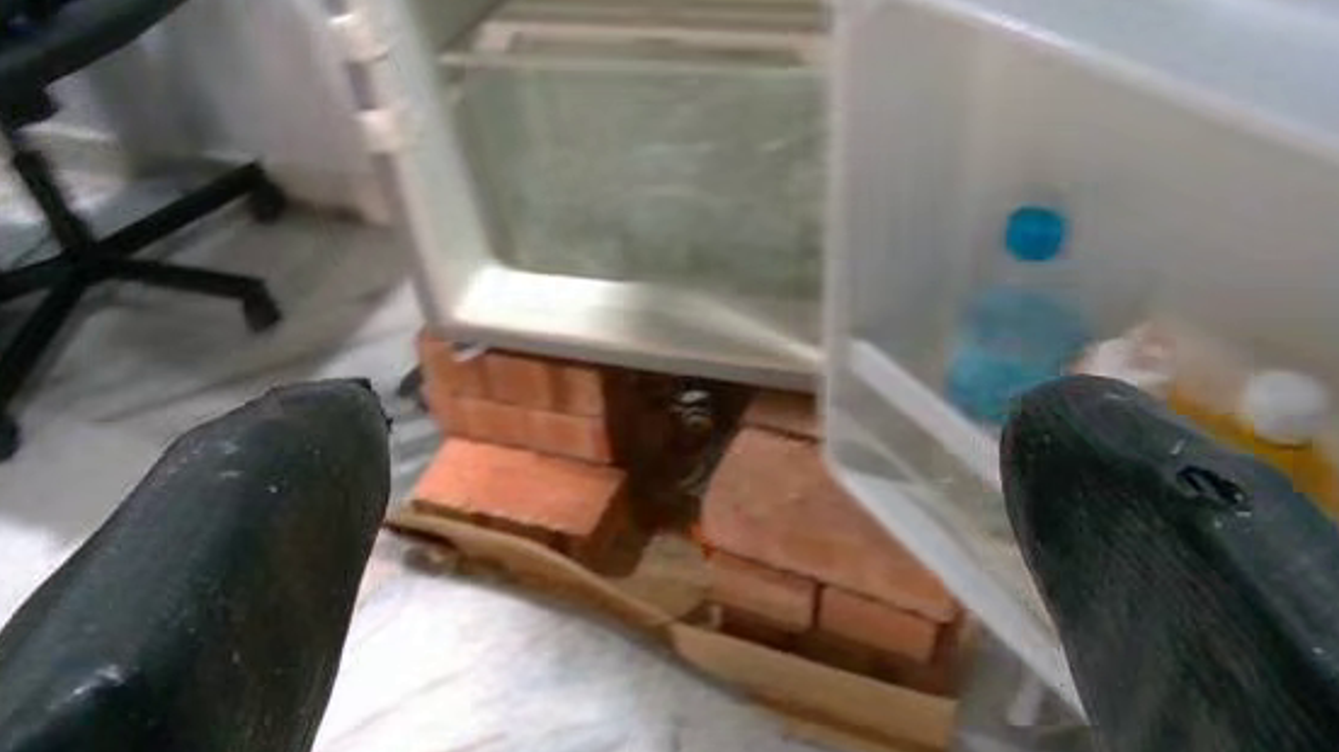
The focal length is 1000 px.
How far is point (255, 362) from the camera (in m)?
1.30
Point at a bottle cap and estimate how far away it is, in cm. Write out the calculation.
Position in the image: (1281, 406)
Edge pixels: (1271, 442), (1295, 371)
Size in the image = √((1295 − 1271)² + (442 − 371)²) = 75 px
Physical size ≈ 3.1 cm
Distance = focal length × physical size / size in the image = 1000 × 3.1 / 75 = 41.3 cm
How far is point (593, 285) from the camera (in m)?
0.93
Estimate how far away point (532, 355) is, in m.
0.94
